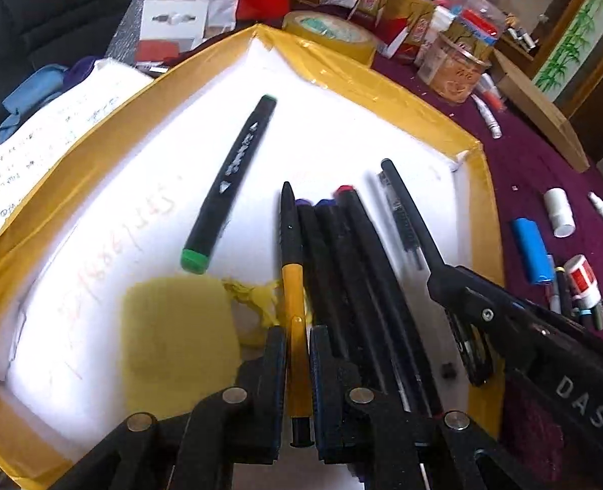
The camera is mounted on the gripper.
Using depth, how far is the green-capped marker at [231, 186] from the tray at [393, 90] (m)?
=> Roughly 0.173 metres
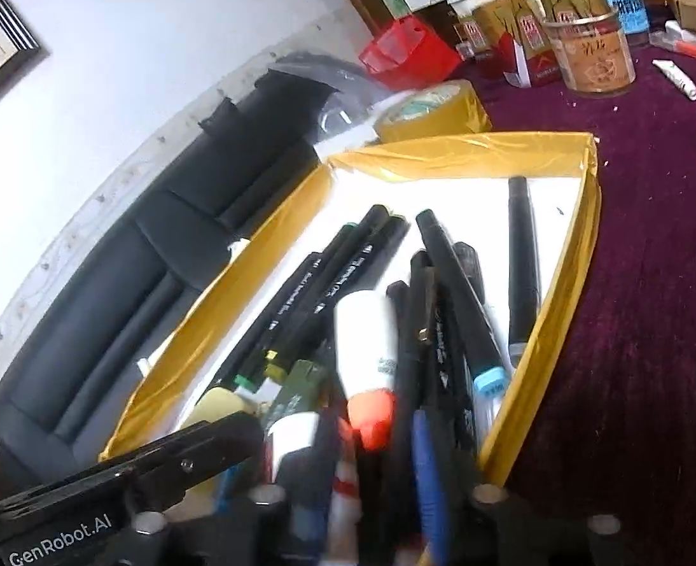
Using depth, how far is point [429, 284] from the tray at [560, 298] (m)?
=> Roughly 0.071 metres
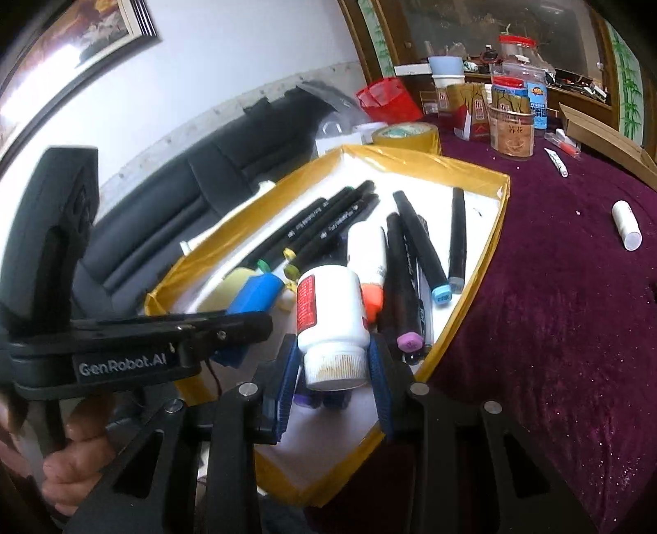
Using depth, how far is the blue cylinder at [256, 294] from the white bottle at [330, 316] (m)?
=> Roughly 0.063 metres
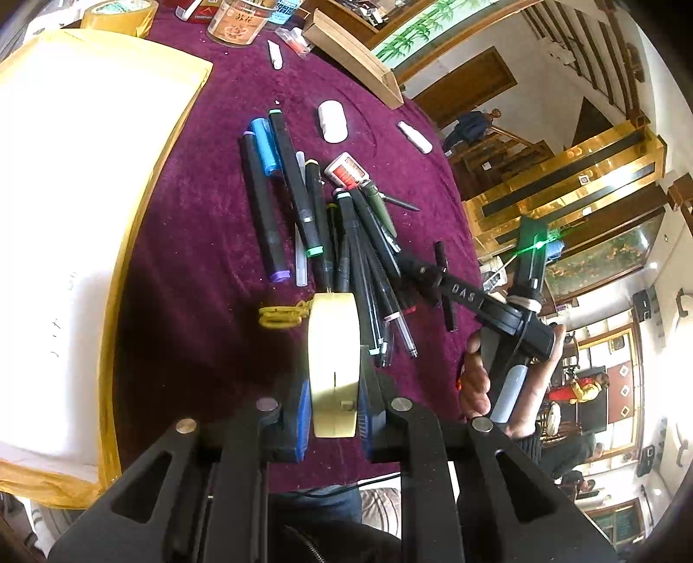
Using depth, how far is the flat pale-yellow case at [335, 360] from point [202, 446] (m)?
=> Roughly 0.057 metres
